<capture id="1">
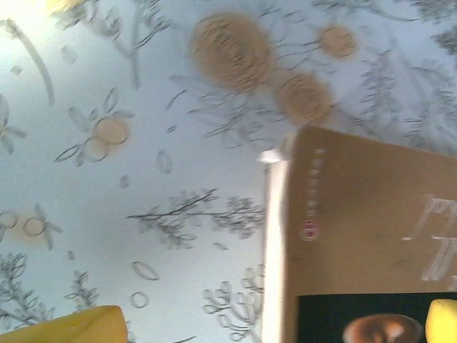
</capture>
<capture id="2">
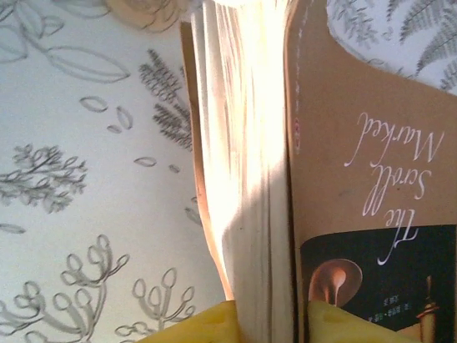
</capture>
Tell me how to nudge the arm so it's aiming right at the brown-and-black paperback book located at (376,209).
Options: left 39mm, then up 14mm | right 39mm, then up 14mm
right 39mm, then up 14mm

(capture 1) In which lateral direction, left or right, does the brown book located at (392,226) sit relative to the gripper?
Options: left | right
right

